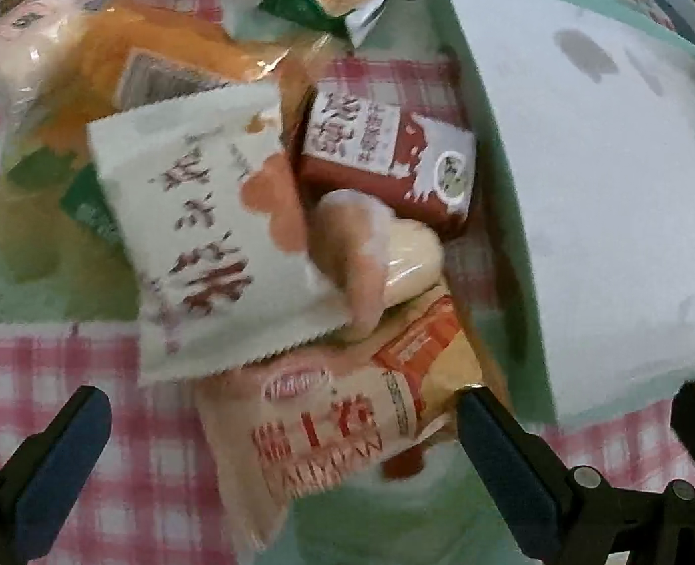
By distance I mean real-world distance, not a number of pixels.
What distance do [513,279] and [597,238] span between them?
0.057 metres

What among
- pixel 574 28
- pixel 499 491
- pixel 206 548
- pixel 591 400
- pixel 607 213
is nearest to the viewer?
pixel 499 491

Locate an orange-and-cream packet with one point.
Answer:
[337, 415]

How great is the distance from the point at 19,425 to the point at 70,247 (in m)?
0.082

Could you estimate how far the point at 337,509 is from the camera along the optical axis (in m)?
0.136

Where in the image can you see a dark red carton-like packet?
(391, 162)

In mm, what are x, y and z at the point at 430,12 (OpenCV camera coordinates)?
(53, -150, 192)

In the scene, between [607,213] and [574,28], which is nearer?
[607,213]

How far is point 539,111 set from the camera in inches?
7.17

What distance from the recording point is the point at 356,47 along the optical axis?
17.9 centimetres

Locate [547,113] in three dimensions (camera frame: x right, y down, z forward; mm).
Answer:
(107, -85, 183)

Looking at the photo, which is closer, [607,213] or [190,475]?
[190,475]

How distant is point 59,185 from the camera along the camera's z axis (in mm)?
147

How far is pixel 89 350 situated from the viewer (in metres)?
0.136

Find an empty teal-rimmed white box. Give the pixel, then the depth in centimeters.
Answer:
(617, 162), 18.5 centimeters

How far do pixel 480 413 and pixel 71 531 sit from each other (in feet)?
0.535

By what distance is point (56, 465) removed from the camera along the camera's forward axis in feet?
0.201

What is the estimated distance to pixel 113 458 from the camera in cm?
12.9

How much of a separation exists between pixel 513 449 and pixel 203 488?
110 millimetres

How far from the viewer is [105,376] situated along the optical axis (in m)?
0.135
